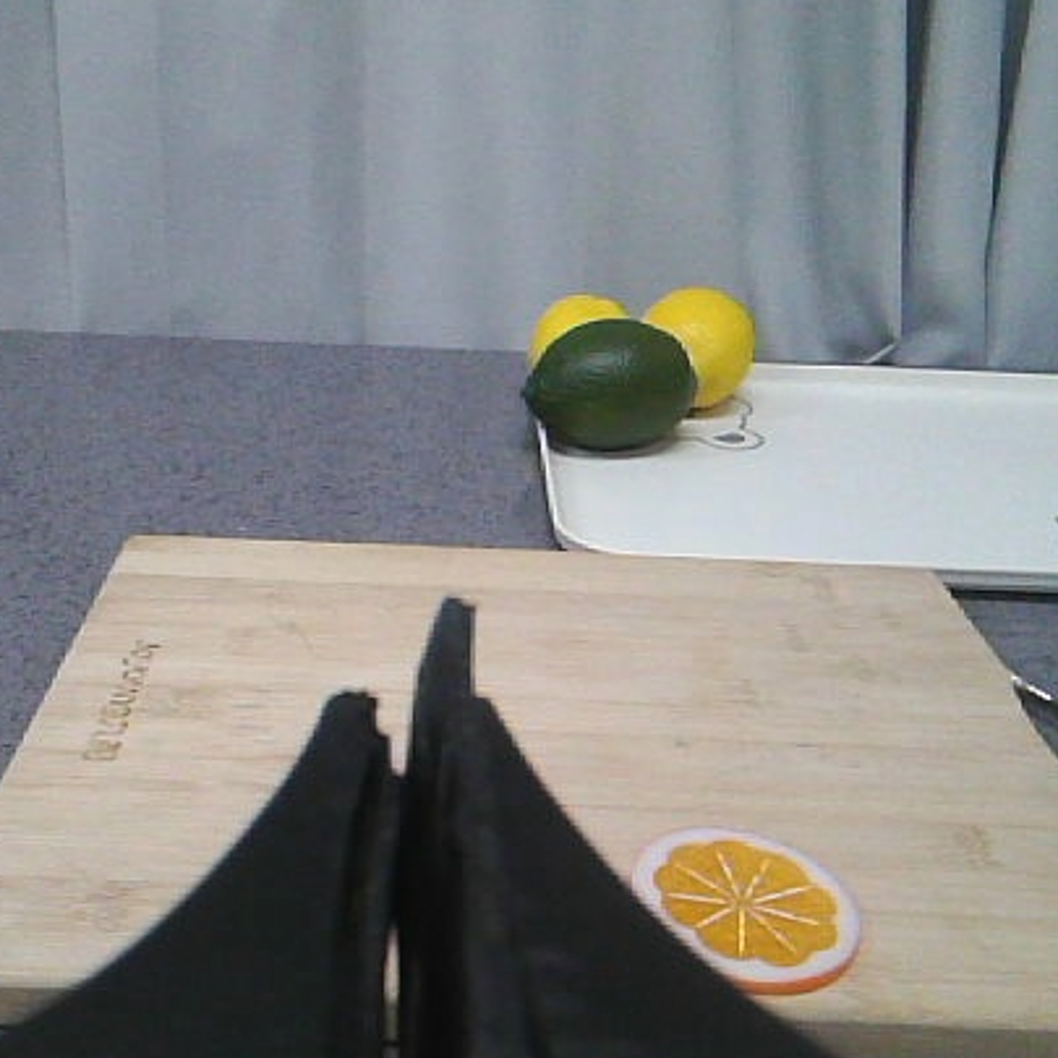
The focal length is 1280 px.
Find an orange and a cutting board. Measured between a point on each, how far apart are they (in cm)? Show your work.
Orange: pixel (753, 905), depth ≈ 33.7 cm
Cutting board: pixel (818, 709), depth ≈ 43.1 cm
Difference in the image plane ≈ 5.8 cm
Depth difference = 43.1 - 33.7 = 9.4 cm
Distance = √(difference in the image plane² + depth difference²) = √(5.8² + 9.4²) = 11.0 cm
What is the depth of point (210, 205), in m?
0.805
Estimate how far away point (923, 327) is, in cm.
82.9
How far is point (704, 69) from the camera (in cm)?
76.6
